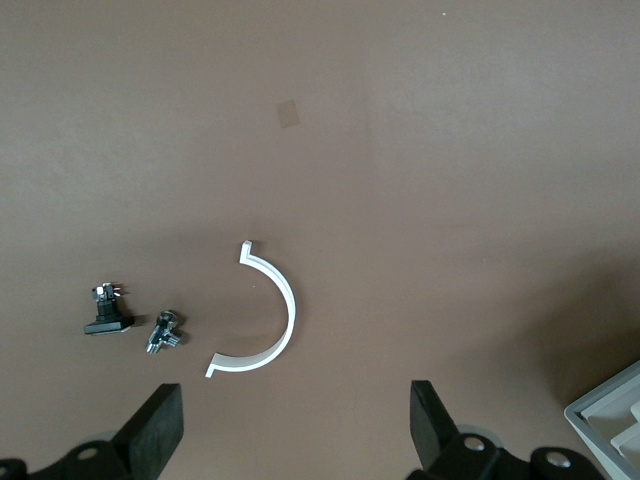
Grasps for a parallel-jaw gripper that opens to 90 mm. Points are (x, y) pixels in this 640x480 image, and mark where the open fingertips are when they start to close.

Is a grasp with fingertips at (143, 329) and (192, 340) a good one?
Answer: Yes

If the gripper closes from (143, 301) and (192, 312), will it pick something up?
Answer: No

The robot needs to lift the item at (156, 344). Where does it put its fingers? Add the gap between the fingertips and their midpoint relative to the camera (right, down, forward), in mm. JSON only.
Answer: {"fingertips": [[146, 327], [189, 339]], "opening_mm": 59, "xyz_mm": [-211, 122, 526]}

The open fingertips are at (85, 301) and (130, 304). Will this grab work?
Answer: Yes

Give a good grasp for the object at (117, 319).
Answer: [[86, 321], [139, 316]]

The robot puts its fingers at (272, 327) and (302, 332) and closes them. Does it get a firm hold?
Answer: Yes

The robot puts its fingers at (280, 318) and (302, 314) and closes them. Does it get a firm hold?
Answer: Yes

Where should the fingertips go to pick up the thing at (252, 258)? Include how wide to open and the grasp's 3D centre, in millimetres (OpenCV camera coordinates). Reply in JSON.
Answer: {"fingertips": [[279, 324], [299, 330]], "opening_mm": 29, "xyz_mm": [-46, 112, 525]}

